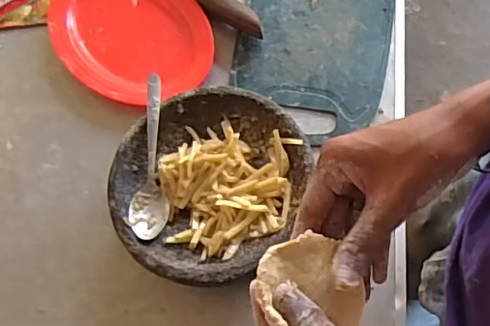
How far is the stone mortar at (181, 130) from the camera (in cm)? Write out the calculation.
Endpoints: (106, 187), (305, 186)
True span ~ 20.7 cm
Span in pixels = sqrt((305 - 106)**2 + (187 - 186)**2) = 199 px
Focal length ~ 540 px
Depth = focal length * true span / span in pixels = 540 * 20.7 / 199 = 56.2 cm
